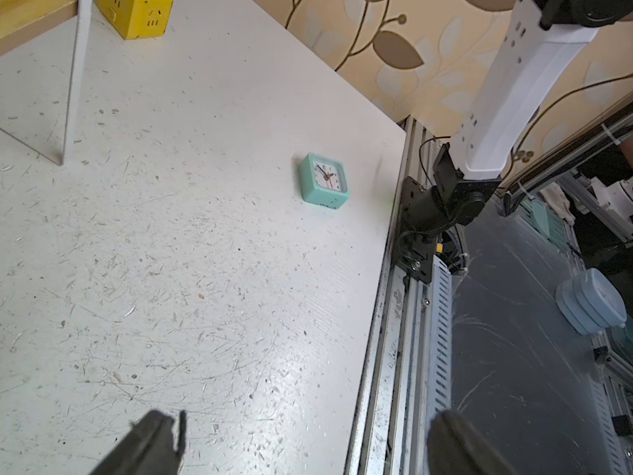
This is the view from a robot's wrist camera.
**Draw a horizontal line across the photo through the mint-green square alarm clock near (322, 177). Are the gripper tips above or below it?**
below

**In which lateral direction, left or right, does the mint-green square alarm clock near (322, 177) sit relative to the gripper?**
right

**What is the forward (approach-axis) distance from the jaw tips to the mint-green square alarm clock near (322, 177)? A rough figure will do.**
roughly 40cm

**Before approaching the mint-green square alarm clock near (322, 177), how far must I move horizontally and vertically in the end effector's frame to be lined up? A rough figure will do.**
right by 3cm, down by 9cm

